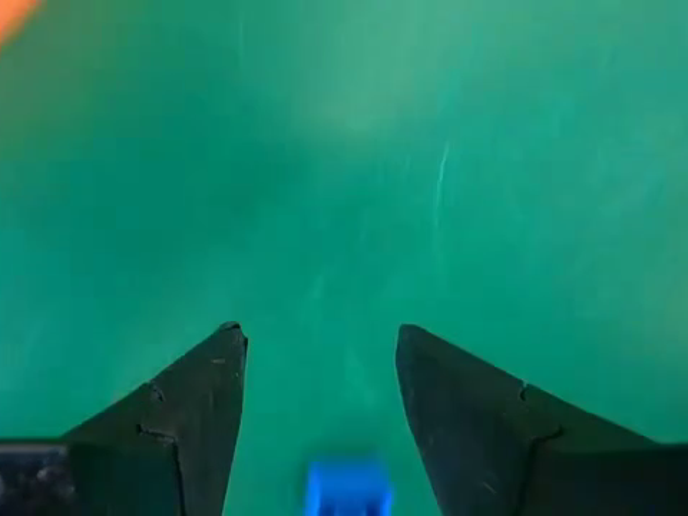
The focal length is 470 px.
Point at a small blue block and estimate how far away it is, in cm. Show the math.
Position in the image: (349, 485)
Edges: (307, 488), (390, 488)
Span in the image = 390 - 307 = 83 px
Real span ~ 4.0 cm
Depth = focal length * real span / span in the image = 470 * 4.0 / 83 = 22.7 cm
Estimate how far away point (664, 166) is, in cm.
19.9
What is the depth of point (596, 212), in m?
0.201
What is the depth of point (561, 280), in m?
0.209
